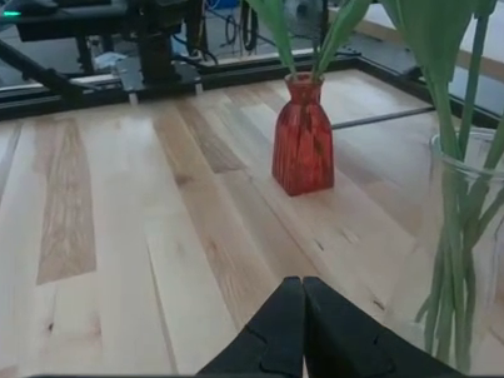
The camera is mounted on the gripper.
Which way should the wrist shift in the image, right or left, to go from hovering above the stem at pixel 468,102 to hovering above the red vase at pixel 304,138? left
If every pixel's y is replaced by the image height minus y, which side of the stem at pixel 468,102 does the red vase at pixel 304,138 land on, left or right? left
Suppose a person claims the red vase at pixel 304,138 is closer to the lens than the stem at pixel 468,102. Is that person right or wrong? wrong
